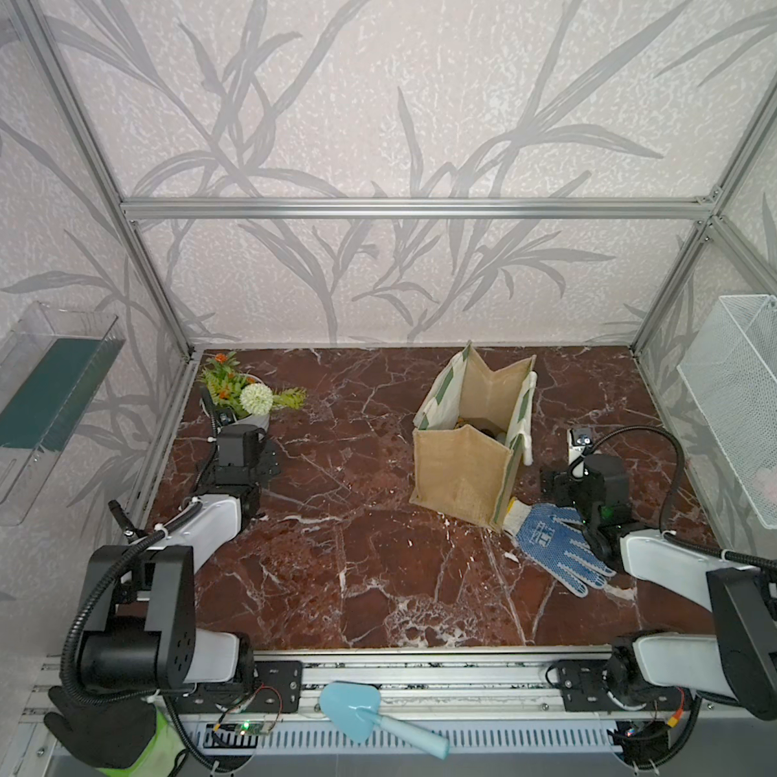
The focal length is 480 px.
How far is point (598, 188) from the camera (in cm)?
95.7
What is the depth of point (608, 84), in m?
0.816
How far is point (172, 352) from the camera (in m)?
1.233
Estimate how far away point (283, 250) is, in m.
1.056
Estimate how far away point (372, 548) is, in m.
0.901
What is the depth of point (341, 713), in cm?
72.3
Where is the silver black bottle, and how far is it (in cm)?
(130, 531), 74.5 cm
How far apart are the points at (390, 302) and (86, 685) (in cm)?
92.4
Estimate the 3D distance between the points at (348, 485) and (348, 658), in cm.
31.4
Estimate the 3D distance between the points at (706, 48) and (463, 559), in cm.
95.6
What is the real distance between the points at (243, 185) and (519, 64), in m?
0.547
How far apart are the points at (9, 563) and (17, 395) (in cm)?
25.3
